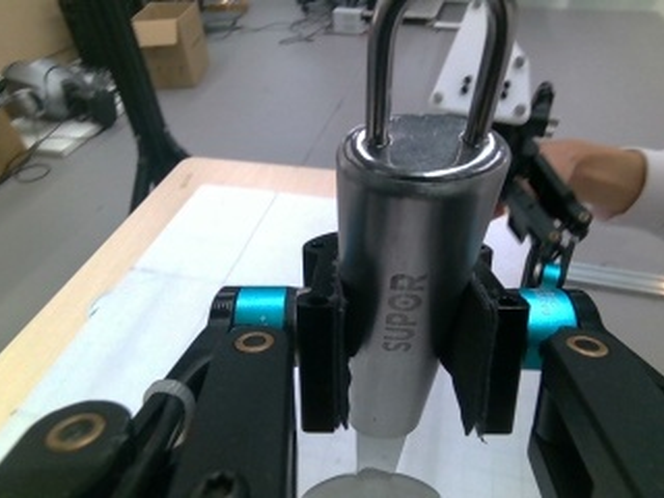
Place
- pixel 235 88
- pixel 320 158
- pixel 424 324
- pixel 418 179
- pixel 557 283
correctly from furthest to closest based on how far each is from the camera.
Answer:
pixel 235 88 > pixel 320 158 > pixel 557 283 > pixel 424 324 > pixel 418 179

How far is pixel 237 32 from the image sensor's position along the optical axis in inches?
124.58

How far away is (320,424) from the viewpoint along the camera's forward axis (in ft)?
0.28

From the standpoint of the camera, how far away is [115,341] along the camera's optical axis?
505 mm

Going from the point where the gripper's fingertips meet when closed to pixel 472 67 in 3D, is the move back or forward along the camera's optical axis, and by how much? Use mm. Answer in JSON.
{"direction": "forward", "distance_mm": 131}

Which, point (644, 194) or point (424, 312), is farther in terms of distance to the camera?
point (644, 194)

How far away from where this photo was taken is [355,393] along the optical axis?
0.388 ft

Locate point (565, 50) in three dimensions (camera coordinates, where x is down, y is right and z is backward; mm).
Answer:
(-1195, 1407, -2645)

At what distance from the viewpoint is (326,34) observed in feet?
9.93

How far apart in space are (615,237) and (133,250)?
1.41 m

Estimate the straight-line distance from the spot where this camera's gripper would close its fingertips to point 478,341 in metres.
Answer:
0.04

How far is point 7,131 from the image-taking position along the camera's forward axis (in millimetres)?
1917

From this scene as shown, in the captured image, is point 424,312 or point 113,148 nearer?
point 424,312

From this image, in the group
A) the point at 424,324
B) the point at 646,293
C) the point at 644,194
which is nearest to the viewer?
the point at 424,324

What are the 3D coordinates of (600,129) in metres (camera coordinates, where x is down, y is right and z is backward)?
(-0.535, 1.205, -1.962)

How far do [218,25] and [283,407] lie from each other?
363.1 cm

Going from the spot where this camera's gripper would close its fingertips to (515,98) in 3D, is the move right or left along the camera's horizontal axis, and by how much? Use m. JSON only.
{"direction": "right", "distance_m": 0.089}

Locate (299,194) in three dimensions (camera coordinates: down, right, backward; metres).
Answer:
(-0.084, -0.049, -0.692)

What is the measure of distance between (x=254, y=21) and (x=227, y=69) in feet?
2.85

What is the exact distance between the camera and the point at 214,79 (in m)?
2.57

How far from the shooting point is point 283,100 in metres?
2.33

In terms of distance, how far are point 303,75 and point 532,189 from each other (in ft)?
8.05

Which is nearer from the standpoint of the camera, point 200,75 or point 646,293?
point 646,293

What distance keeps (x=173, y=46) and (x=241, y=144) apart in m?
0.77

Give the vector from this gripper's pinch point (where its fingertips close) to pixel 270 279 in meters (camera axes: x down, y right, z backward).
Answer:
(0.030, -0.089, -0.447)

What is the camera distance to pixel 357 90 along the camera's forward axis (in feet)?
7.76

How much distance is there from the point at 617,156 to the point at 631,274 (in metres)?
1.16
